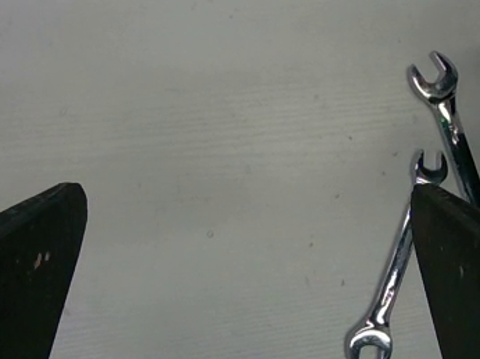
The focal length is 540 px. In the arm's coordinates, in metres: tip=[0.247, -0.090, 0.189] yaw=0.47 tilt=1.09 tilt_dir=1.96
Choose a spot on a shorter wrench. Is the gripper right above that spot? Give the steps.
Shorter wrench: pixel (372, 331)
Where the gripper would land: (208, 221)
Error right in the picture ≈ 0.105 m
Error up in the picture ≈ -0.069 m
Picture right, in the arm's axes = (cos(yaw), sin(yaw)) = (cos(0.47), sin(0.47)) = (0.892, 0.453)
Picture up, in the arm's axes = (-sin(yaw), cos(yaw)) = (-0.453, 0.892)
Move = error right × picture right + error up × picture up = 0.105 × (0.892, 0.453) + (-0.069) × (-0.453, 0.892) = (0.125, -0.014) m
New position = tip + move = (0.247, -0.090) + (0.125, -0.014) = (0.372, -0.104) m
Distance to move = √(0.125² + (-0.014)²) = 0.126 m
Lined up (within 0.02 m)? 0.126 ≥ 0.02, so no
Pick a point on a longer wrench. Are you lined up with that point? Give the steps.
Longer wrench: pixel (440, 92)
Where the gripper would land: (208, 221)
Error right in the picture ≈ 0.159 m
Error up in the picture ≈ 0.088 m
Picture right, in the arm's axes = (cos(yaw), sin(yaw)) = (cos(0.47), sin(0.47)) = (0.892, 0.453)
Picture up, in the arm's axes = (-sin(yaw), cos(yaw)) = (-0.453, 0.892)
Move = error right × picture right + error up × picture up = 0.159 × (0.892, 0.453) + 0.088 × (-0.453, 0.892) = (0.102, 0.151) m
New position = tip + move = (0.247, -0.090) + (0.102, 0.151) = (0.349, 0.061) m
Distance to move = √(0.102² + 0.151²) = 0.182 m
Lined up (within 0.02 m)? 0.182 ≥ 0.02, so no
